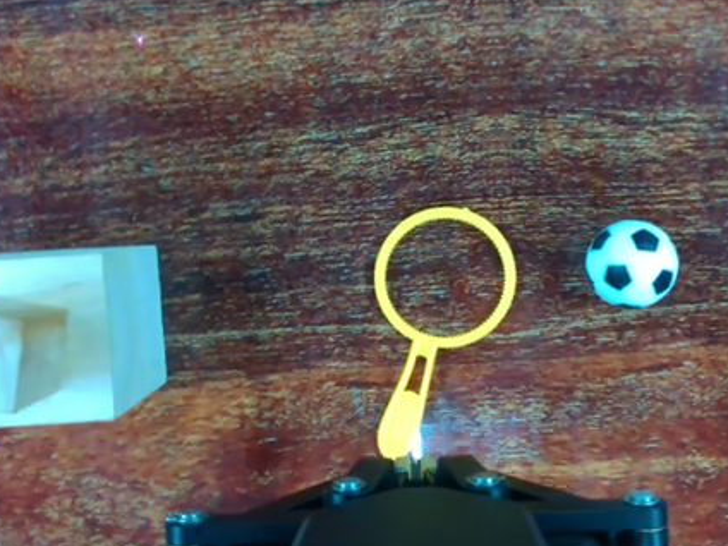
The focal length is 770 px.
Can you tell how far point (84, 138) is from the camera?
322 mm.

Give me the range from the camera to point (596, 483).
322 mm.

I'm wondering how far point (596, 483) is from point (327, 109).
192 mm.

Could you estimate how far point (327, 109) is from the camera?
315 mm.

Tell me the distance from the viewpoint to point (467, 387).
322 mm.

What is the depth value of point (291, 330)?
324 mm.

